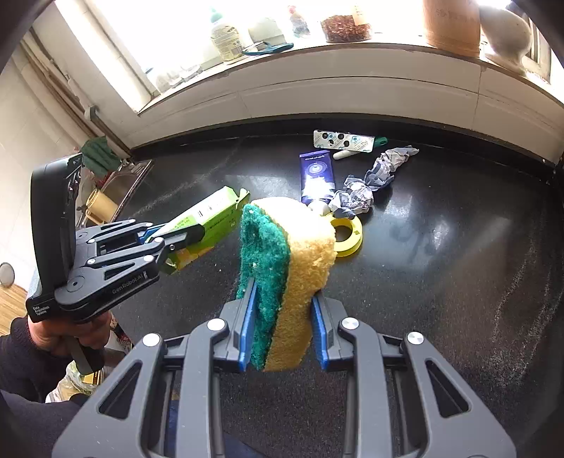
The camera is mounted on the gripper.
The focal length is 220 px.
At what distance from the camera does point x=146, y=141 appear? Answer in a sentence. Answer: That's 27.3 inches.
From this vantage point, how far off is point x=247, y=398? Tell me briefly. Answer: Close to 8.1 inches.
Guess how far point x=177, y=84 is from the lens. Tell me briefly. Answer: Roughly 17.0 inches.
From the camera's point of view, is point x=380, y=230 more than 5 inches away? Answer yes or no. Answer: yes
point x=201, y=171 or point x=279, y=243 nearer to camera
Answer in a sentence. Answer: Point x=279, y=243 is in front.
